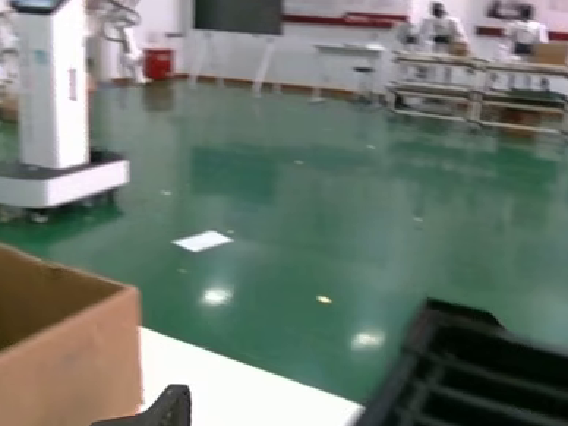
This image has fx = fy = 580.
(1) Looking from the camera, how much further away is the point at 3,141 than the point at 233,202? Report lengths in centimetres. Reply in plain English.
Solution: by 122.9 cm
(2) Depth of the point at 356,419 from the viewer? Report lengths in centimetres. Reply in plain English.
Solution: It's roughly 38.2 cm from the lens.
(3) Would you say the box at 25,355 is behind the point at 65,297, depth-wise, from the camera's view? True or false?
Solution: false
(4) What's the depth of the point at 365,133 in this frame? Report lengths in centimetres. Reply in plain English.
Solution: That's 543.4 cm.
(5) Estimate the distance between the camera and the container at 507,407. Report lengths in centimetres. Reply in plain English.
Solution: Approximately 42.0 cm.
